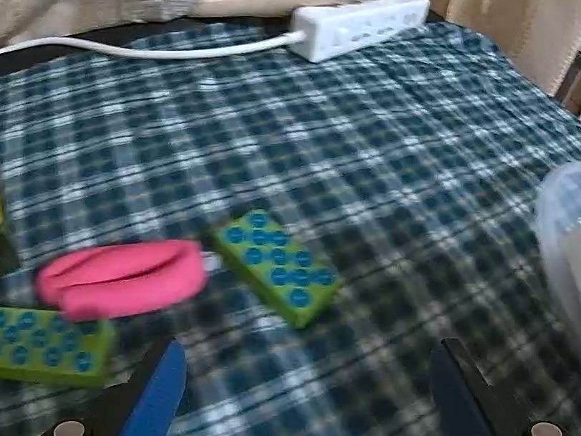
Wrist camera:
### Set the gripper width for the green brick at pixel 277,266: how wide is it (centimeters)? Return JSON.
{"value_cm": 3.2}

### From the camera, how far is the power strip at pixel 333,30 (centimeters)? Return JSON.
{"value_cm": 36.3}

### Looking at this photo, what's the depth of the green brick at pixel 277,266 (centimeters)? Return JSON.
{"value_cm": 20.8}

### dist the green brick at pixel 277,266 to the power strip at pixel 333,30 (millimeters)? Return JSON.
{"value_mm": 250}

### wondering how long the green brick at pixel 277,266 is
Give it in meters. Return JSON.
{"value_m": 0.064}

